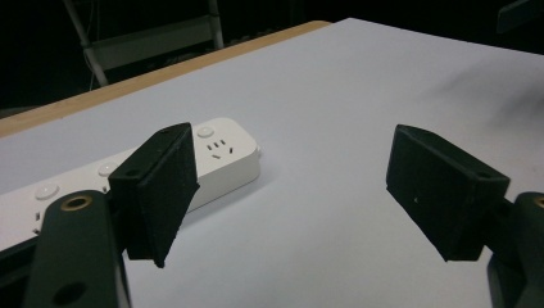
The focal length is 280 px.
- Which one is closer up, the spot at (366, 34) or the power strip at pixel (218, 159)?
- The power strip at pixel (218, 159).
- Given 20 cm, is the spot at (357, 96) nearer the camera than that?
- No.
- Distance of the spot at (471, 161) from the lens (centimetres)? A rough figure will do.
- 8 cm.
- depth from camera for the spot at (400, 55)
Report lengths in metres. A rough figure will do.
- 0.48 m.
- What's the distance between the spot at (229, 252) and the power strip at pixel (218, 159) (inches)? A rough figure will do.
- 3 in.
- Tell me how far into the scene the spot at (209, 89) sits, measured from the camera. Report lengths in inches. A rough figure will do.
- 16 in.
